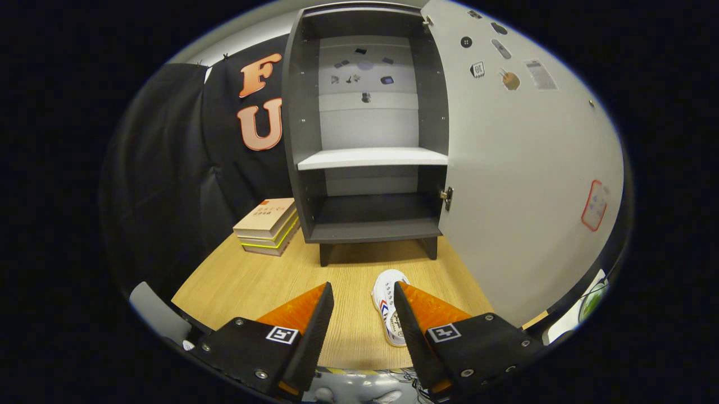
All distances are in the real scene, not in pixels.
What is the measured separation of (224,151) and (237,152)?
3.80 inches

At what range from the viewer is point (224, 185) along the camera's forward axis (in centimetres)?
75.0

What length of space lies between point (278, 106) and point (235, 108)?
0.835 ft

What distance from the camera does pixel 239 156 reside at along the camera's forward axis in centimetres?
69.2

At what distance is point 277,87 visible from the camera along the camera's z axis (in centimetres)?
54.5

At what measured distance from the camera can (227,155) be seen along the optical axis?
0.682 metres

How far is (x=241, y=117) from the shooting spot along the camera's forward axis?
59.9 centimetres

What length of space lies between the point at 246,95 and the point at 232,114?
12.2 centimetres

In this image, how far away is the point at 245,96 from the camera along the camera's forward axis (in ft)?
1.795

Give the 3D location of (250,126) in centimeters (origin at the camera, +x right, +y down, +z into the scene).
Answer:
(-51.4, -42.7, 62.8)

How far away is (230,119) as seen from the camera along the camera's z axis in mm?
596

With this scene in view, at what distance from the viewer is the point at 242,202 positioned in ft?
2.630

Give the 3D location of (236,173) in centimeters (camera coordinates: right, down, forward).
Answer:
(-63.4, -20.2, 73.2)

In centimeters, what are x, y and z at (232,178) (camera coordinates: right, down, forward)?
(-66.2, -18.0, 73.9)

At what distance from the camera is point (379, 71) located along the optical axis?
0.401m
